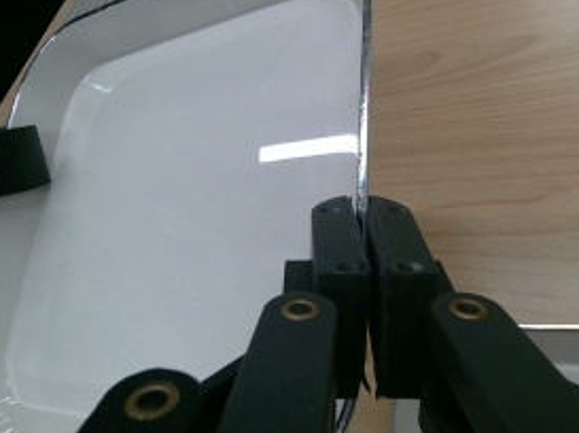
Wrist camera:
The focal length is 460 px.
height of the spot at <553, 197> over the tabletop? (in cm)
0.0
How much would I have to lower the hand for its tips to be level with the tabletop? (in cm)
9.1
